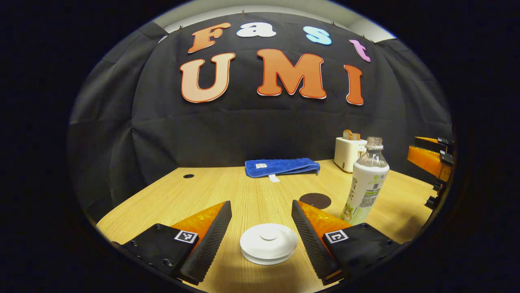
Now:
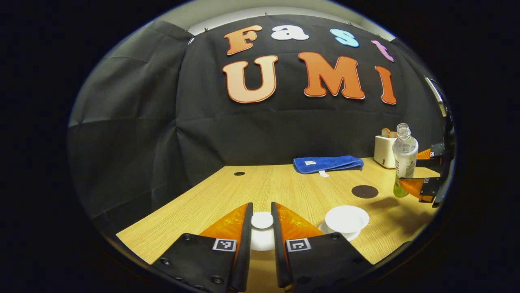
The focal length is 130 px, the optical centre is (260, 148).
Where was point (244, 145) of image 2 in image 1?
[195, 147]
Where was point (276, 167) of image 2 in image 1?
[227, 169]
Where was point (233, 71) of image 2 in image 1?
[189, 70]
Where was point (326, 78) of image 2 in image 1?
[284, 76]
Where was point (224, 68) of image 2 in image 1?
[181, 66]
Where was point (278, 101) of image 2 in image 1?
[230, 101]
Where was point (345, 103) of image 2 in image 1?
[303, 103]
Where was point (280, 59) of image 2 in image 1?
[238, 57]
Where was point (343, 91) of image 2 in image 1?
[301, 90]
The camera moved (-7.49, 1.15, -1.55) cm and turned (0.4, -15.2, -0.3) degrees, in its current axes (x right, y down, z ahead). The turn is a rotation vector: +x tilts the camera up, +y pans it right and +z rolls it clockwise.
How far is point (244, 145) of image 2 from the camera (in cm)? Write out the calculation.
Same point in image 1: (195, 147)
Lens distortion: too large to triangulate
Depth by eye ≈ 64.9 cm
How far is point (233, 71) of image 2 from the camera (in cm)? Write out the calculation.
Same point in image 1: (189, 70)
Lens distortion: too large to triangulate
Depth by eye ≈ 54.4 cm
